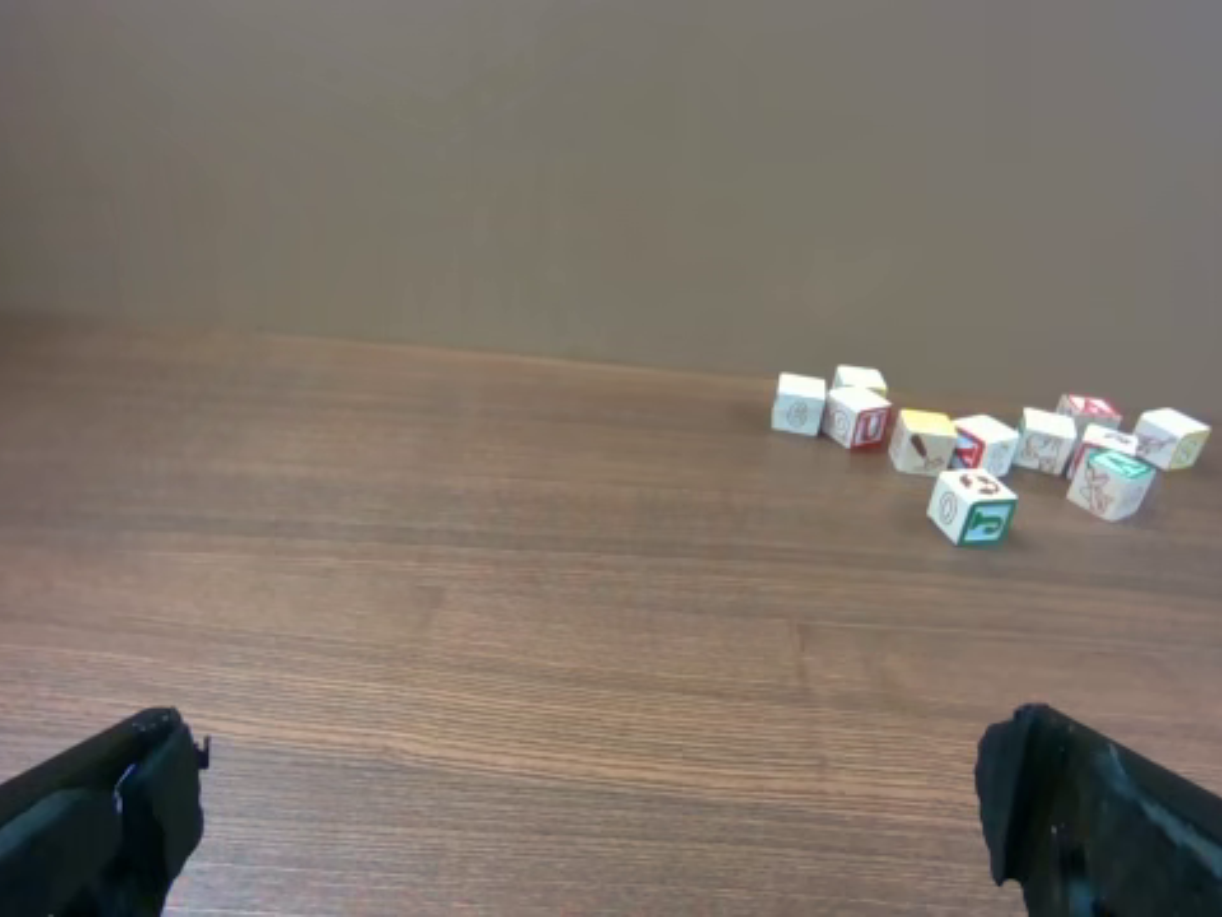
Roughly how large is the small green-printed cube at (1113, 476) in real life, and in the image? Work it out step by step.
Real span ≈ 3.9 cm
Edge pixels: (1096, 513), (1125, 453)
Apparent span = sqrt((1125 - 1096)^2 + (513 - 453)^2) = 67 px
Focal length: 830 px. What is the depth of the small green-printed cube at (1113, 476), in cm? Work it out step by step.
Distance from the camera = focal length * real span / apparent span = 830 * 3.9 / 67 = 48.3 cm
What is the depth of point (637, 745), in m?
0.313
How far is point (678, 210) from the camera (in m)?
0.572
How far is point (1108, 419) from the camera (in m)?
0.539
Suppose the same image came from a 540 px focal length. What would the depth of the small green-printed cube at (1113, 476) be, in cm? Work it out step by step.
Distance from the camera = focal length * real span / apparent span = 540 * 3.9 / 67 = 31.4 cm
